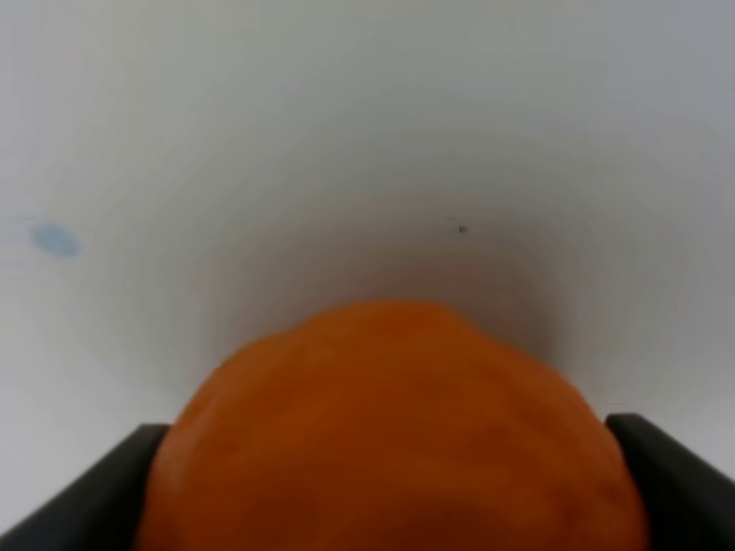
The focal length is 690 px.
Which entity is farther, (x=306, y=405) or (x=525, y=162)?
(x=525, y=162)

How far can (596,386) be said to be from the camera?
0.129 meters

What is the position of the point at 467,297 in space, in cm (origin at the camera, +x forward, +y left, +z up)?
(12.3, -1.8, -0.3)

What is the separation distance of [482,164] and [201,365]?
6.1cm

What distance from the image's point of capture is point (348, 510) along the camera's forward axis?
0.260 feet

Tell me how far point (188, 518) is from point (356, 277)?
51 mm

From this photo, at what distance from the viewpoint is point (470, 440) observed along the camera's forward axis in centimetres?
8.5

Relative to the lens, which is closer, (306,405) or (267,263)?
(306,405)

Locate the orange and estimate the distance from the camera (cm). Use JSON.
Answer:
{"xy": [391, 436], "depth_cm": 8.4}

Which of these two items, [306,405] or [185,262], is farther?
[185,262]

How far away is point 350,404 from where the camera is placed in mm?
86

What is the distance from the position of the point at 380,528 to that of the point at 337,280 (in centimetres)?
5.1

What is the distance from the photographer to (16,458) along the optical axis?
13.4 centimetres

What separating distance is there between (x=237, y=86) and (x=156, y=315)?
0.139 feet

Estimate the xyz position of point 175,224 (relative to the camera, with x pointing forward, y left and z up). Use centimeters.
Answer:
(11.7, 3.2, 0.9)

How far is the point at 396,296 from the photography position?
0.123 metres

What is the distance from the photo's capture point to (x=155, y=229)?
0.384 feet

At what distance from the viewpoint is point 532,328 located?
0.126 meters
